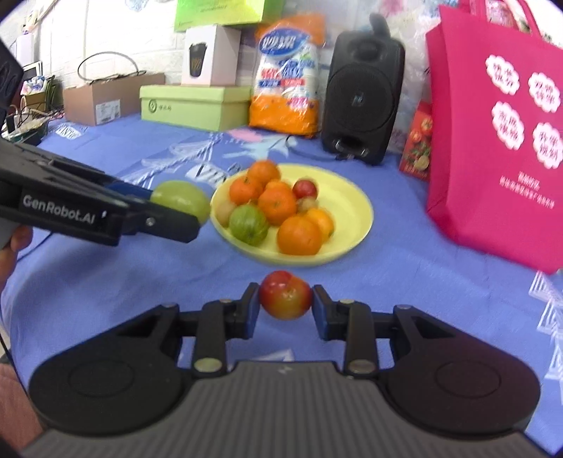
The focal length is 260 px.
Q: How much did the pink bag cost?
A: Can't tell from the photo.
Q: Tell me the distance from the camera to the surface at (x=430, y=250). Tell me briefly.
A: I'd say 268 millimetres.
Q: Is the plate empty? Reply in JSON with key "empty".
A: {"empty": false}
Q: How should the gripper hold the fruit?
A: Gently, to avoid bruising it.
